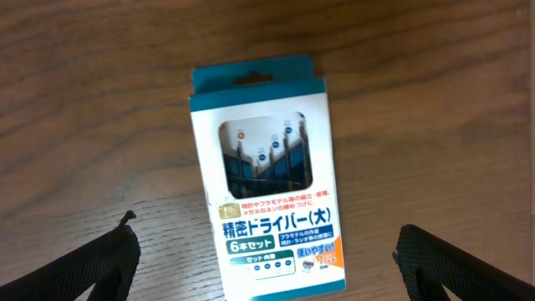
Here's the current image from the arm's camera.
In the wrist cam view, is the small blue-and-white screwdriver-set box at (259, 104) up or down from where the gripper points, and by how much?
Up by 32 millimeters
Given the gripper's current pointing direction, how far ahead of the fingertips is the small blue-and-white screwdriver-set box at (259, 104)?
73 millimeters
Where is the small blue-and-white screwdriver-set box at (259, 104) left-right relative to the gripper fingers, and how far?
Left by 3 millimeters
